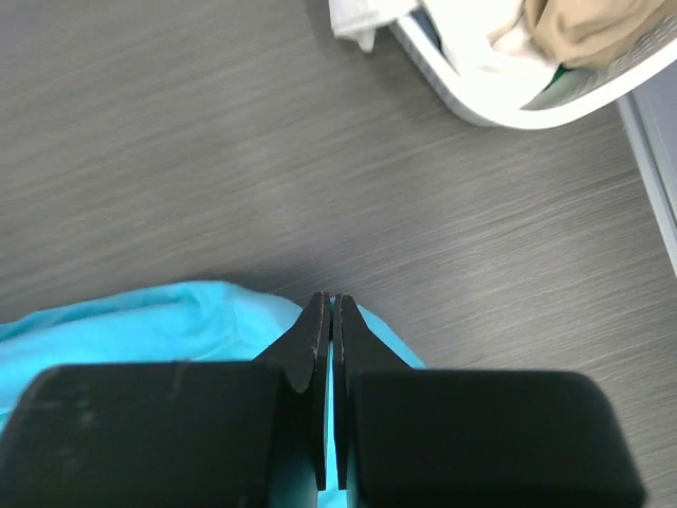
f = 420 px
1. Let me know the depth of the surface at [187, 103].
Approximately 14.6 inches.
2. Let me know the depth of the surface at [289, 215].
Approximately 14.5 inches.
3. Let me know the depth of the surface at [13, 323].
Approximately 14.4 inches.
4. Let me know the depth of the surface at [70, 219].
Approximately 14.7 inches.
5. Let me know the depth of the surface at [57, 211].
Approximately 14.7 inches.
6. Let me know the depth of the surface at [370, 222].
Approximately 14.4 inches.
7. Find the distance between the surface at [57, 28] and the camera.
It's 14.7 inches away.
